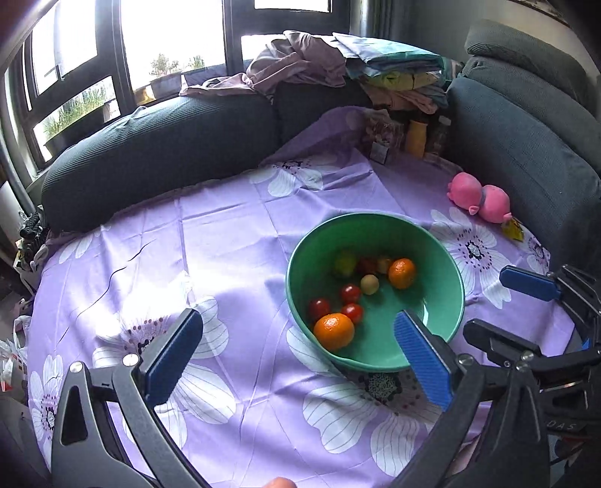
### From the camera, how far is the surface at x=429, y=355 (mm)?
73

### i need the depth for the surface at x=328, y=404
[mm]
183

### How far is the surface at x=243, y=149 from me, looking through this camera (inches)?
20.6

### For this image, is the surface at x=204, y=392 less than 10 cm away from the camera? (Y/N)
N.

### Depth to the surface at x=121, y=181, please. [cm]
42.3

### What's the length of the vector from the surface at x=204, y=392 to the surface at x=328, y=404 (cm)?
14.4

